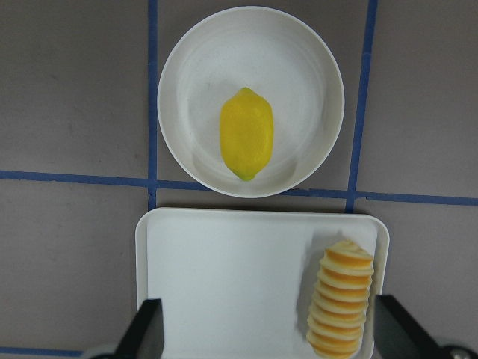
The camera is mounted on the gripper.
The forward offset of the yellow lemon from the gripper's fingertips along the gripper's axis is 19 cm.
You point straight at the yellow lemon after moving 1 cm to the left and 9 cm up.
